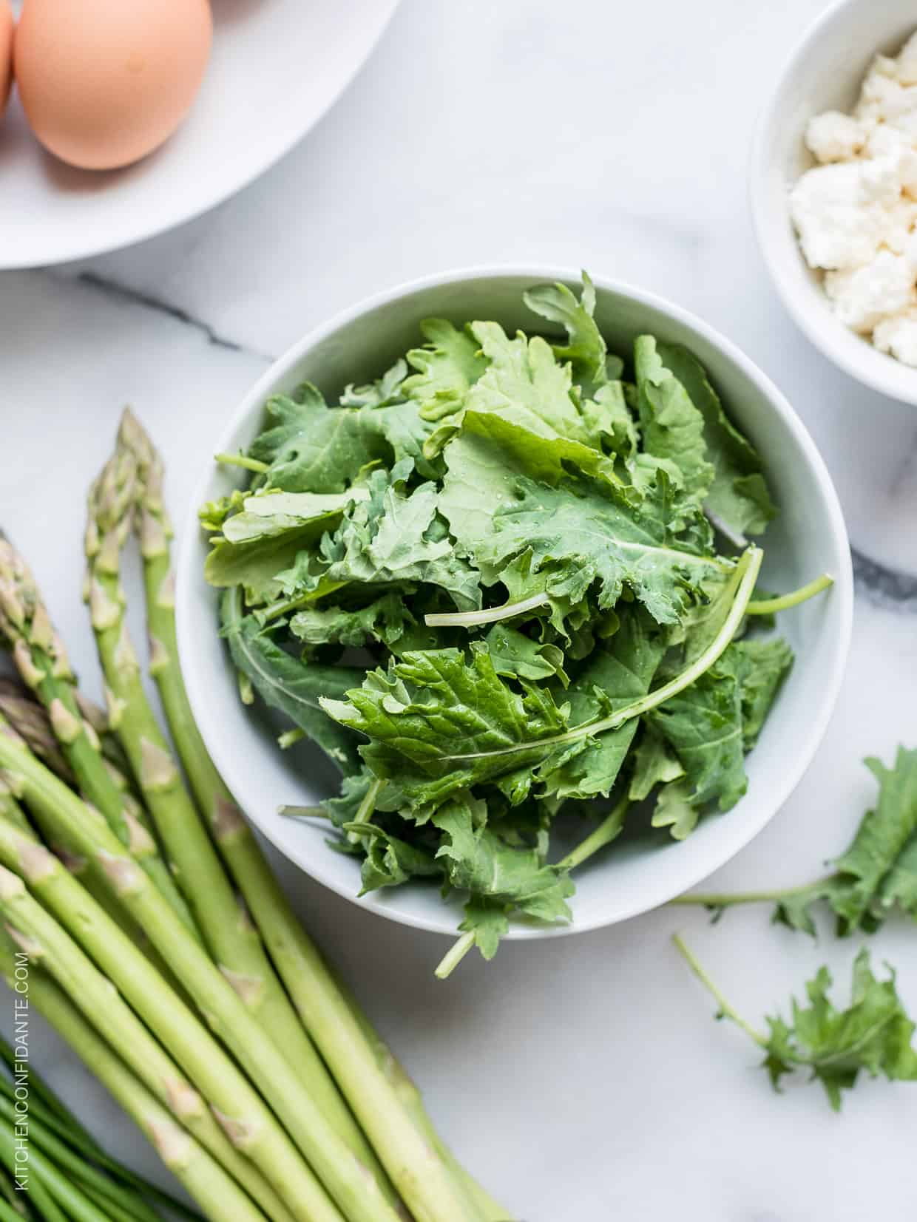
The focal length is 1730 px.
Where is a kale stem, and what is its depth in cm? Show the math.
Position in the image: (666, 688)
Opposite edges: (444, 759), (762, 559)
Apparent span = √((762 - 444)² + (759 - 559)²) = 376 px
Physical span ≈ 8.0 cm
Distance from the camera = focal length × physical span / apparent span = 1730 × 8.0 / 376 = 36.8 cm
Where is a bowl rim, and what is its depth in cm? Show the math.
Position in the image: (533, 274)
Opposite edges: (176, 567), (851, 596)
Apparent span = √((851 - 176)² + (596 - 567)²) = 676 px
Physical span ≈ 14.8 cm
Distance from the camera = focal length × physical span / apparent span = 1730 × 14.8 / 676 = 37.9 cm
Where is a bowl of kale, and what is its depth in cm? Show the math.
Position in the image: (515, 605)
Opposite edges: (285, 849), (740, 355)
Apparent span = √((740 - 285)² + (849 - 355)²) = 672 px
Physical span ≈ 14.6 cm
Distance from the camera = focal length × physical span / apparent span = 1730 × 14.6 / 672 = 37.6 cm
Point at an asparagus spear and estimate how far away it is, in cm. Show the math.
Position in the image: (166, 778)
Opposite edges: (123, 418), (393, 1200)
Apparent span = √((393 - 123)² + (1200 - 418)²) = 827 px
Physical span ≈ 20.4 cm
Distance from the camera = focal length × physical span / apparent span = 1730 × 20.4 / 827 = 42.7 cm
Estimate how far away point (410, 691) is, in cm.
36.0
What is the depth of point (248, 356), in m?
0.442
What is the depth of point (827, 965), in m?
0.439
